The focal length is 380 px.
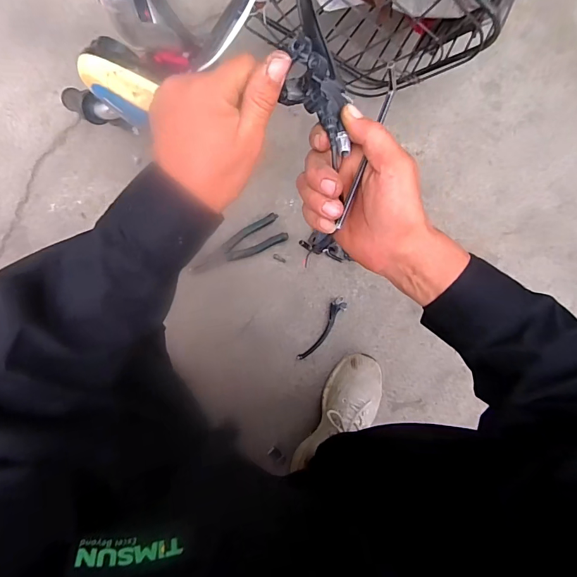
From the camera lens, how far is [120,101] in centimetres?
39.1

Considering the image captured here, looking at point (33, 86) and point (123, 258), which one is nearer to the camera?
point (123, 258)

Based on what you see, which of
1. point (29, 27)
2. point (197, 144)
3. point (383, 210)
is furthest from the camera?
point (29, 27)

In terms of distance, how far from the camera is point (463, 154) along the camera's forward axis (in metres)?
0.724

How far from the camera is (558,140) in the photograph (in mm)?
717

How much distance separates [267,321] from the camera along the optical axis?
74.2cm

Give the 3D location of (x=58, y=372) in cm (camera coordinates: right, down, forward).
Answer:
(-16.5, 6.0, 27.4)

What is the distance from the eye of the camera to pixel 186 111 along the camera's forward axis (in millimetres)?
251

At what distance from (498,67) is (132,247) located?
2.499 feet

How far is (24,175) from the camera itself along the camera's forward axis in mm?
707

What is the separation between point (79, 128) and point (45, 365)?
59.6cm

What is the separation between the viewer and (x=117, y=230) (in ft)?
0.920

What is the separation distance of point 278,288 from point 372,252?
1.415 ft

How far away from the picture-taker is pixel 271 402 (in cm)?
73.8

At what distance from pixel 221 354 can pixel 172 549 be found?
1.697ft

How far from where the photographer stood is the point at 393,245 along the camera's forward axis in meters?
0.294

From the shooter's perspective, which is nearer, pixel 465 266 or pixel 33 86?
pixel 465 266

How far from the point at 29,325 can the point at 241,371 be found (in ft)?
1.682

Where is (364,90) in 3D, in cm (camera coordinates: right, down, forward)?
(13.7, -35.9, 69.1)

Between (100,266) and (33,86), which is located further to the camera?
(33,86)

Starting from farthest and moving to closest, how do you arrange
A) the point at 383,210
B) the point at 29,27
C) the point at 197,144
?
the point at 29,27, the point at 383,210, the point at 197,144

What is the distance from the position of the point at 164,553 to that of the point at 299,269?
534 mm

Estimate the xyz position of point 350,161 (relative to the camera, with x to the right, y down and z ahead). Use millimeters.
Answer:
(50, -102, 307)
